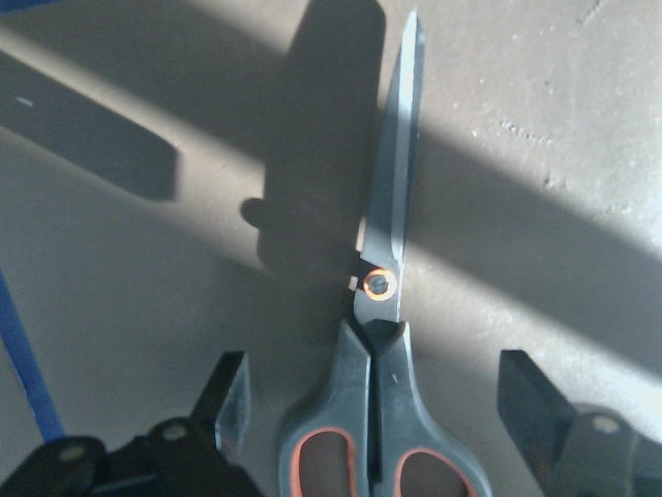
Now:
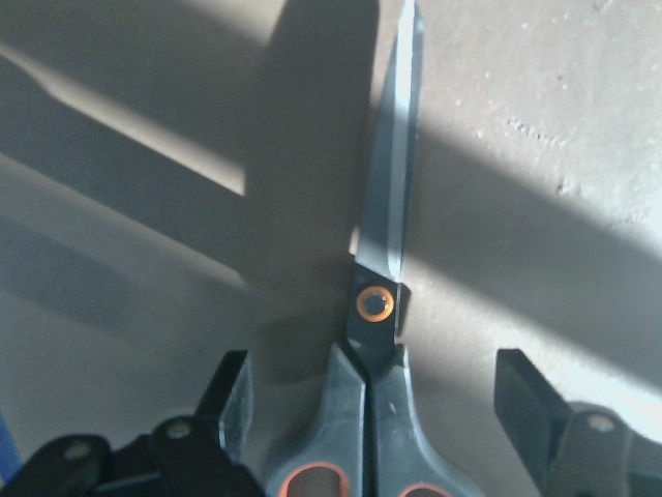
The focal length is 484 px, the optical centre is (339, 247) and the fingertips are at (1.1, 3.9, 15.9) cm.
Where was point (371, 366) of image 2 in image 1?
[375, 340]
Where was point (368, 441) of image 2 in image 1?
[373, 408]
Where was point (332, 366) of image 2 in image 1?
[341, 339]
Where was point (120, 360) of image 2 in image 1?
[152, 335]
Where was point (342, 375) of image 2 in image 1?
[350, 348]
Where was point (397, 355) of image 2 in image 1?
[399, 331]
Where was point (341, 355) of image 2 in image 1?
[349, 330]
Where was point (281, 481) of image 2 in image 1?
[295, 444]
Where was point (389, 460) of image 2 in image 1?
[391, 426]
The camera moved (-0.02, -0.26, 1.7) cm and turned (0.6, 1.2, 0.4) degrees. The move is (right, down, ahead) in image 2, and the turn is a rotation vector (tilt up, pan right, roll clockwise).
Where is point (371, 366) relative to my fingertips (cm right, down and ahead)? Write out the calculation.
In image 1: (375, 340)
Lens distortion: small
Without the rotation = (375, 340) rotated by (-0.6, -1.2, -0.4) degrees = (366, 345)
Parallax in y = 345 - 366 = -21 px
Pixels from centre = 345 - 247 = 98 px
Depth = (focal length * move down - pixels from centre * move ahead) / parallax = (484 * (-0.26) - 98 * 1.7) / (-21) = (-125.84 - 166.6) / (-21) = -292.44 / (-21) = 13.9 cm
Right of the camera = (x - centre x) * depth / focal length = (371 - 339) * 13.9 / 484 = 0.9 cm
Down from the camera = (y - centre y) * depth / focal length = (366 - 247) * 13.9 / 484 = 3.4 cm
Offset = (right, down, depth) - fingertips = (0.9, 3.4, 13.9) - (1.1, 3.9, 15.9) = (-0.2, -0.5, -2.0) cm
Between the fingers? yes
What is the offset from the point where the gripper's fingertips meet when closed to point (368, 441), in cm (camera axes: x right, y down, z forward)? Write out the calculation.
In image 1: (373, 408)
Lens distortion: small
Without the rotation = (373, 408) rotated by (-0.6, -1.2, -0.4) degrees = (364, 413)
Parallax in y = 413 - 441 = -28 px
Pixels from centre = 413 - 247 = 166 px
Depth = (focal length * move down - pixels from centre * move ahead) / parallax = (484 * (-0.26) - 166 * 1.7) / (-28) = (-125.84 - 282.2) / (-28) = -408.04 / (-28) = 14.6 cm
Right of the camera = (x - centre x) * depth / focal length = (368 - 339) * 14.6 / 484 = 0.9 cm
Down from the camera = (y - centre y) * depth / focal length = (441 - 247) * 14.6 / 484 = 5.9 cm
Offset = (right, down, depth) - fingertips = (0.9, 5.9, 14.6) - (1.1, 3.9, 15.9) = (-0.2, 2.0, -1.3) cm
Between the fingers? maybe
